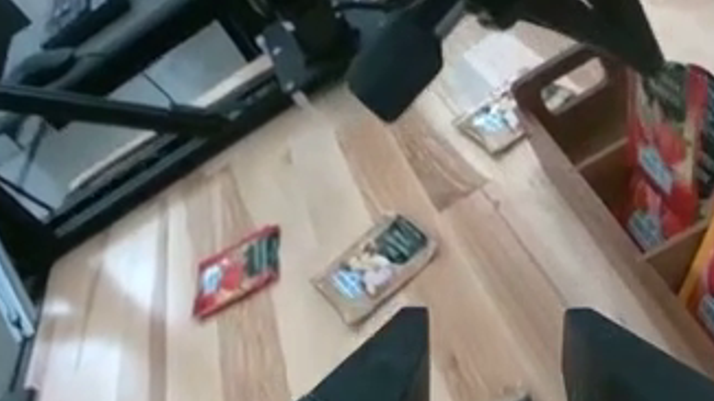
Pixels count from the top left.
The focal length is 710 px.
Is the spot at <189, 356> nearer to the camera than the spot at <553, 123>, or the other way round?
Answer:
the spot at <553, 123>
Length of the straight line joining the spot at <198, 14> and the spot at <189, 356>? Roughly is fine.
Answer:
678 mm
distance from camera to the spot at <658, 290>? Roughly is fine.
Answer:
290 mm
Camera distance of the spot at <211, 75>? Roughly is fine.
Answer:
1043 mm
